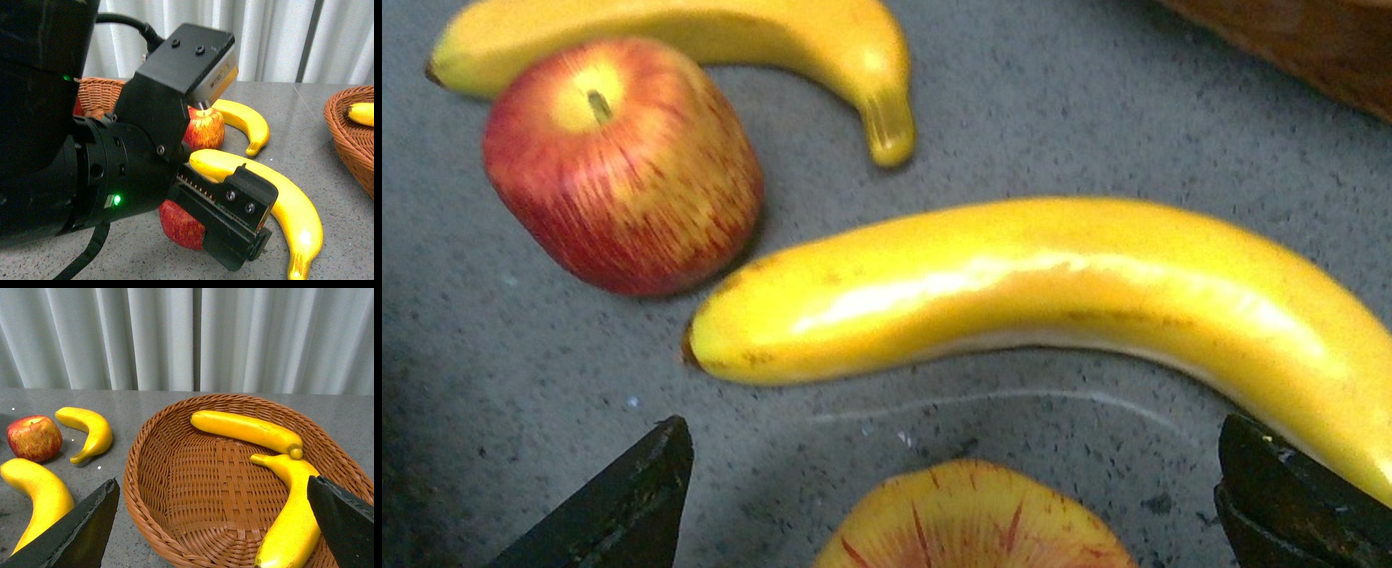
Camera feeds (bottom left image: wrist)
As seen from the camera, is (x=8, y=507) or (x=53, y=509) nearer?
(x=53, y=509)

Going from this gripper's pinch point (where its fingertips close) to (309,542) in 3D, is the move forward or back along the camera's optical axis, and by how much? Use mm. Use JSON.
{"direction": "forward", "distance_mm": 91}

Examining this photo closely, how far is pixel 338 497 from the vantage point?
0.08 metres

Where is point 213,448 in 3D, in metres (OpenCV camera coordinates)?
(0.042, 0.029, 0.376)

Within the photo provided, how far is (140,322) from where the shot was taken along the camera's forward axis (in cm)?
56.2

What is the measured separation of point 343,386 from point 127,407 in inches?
21.92

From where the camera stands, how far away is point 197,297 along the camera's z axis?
1.765 ft

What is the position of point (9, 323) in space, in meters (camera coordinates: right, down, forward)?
(-0.444, -0.268, 0.577)

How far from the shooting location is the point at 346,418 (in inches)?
19.33

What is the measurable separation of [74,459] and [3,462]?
0.415 feet

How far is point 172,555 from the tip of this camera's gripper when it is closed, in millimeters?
93

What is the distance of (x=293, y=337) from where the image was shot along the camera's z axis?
0.57 metres

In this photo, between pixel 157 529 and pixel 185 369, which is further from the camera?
pixel 185 369

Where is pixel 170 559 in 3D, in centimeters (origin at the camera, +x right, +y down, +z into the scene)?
(-1.2, 9.1, 16.4)

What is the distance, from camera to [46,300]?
57.3 cm

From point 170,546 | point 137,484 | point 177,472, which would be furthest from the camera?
point 177,472

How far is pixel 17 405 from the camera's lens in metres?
0.56

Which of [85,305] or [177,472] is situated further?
[85,305]

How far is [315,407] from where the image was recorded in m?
0.54

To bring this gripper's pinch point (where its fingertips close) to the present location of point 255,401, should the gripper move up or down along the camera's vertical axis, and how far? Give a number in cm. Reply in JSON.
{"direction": "up", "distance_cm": 7.4}

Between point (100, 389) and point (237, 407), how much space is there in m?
0.45

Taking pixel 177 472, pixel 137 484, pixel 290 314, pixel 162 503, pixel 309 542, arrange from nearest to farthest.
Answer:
pixel 309 542 → pixel 137 484 → pixel 162 503 → pixel 177 472 → pixel 290 314

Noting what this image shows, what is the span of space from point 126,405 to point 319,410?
17.58 inches

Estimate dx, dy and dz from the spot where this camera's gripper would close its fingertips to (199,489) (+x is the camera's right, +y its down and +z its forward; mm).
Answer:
(8, 53, 196)

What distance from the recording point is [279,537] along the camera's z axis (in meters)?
0.19

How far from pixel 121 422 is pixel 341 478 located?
386mm

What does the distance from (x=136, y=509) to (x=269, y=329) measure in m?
0.55
